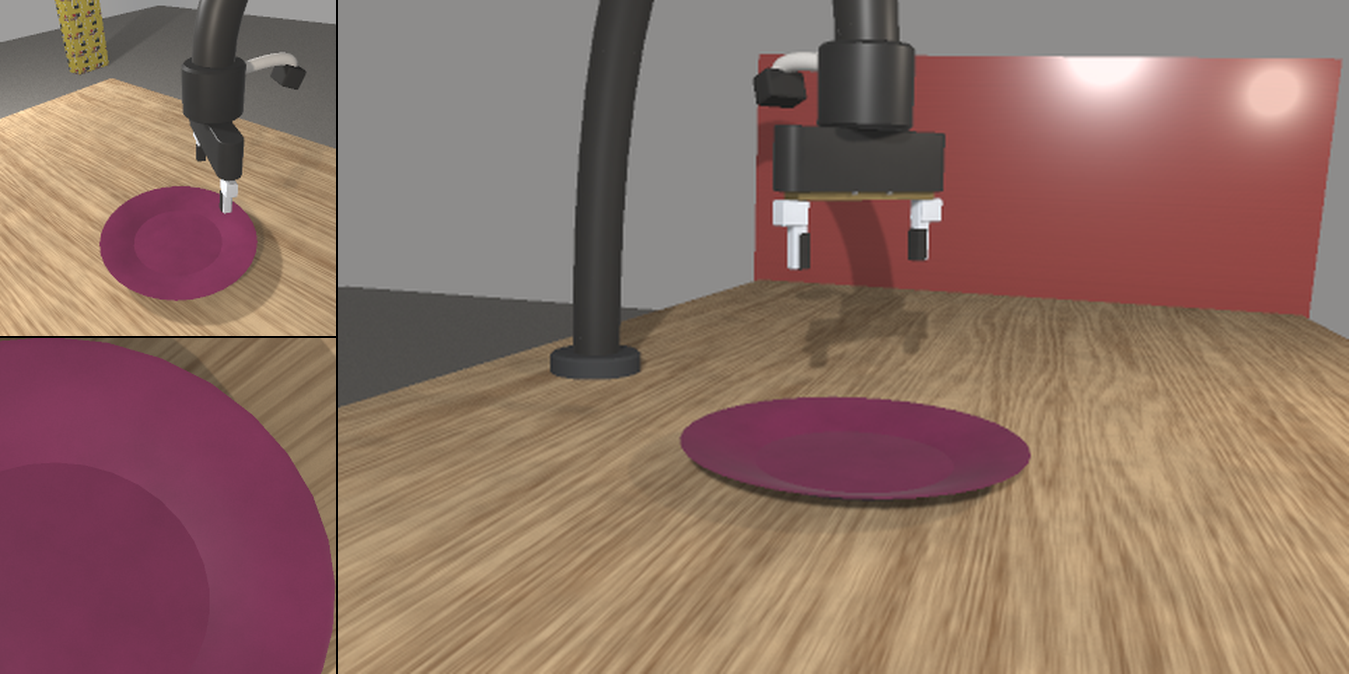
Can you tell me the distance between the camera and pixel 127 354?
0.232 metres

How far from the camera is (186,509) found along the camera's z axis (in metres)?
0.269

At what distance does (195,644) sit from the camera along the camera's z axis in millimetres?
292

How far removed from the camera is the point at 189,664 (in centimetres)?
29.5

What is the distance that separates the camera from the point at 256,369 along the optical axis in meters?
0.259

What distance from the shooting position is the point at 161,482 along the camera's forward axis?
26.3cm

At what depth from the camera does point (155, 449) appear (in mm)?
255

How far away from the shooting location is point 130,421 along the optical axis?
0.814ft

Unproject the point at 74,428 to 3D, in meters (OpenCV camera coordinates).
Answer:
(-0.039, -0.033, 0.249)

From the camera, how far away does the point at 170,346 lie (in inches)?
9.93

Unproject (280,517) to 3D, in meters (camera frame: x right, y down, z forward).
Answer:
(0.048, 0.005, 0.263)
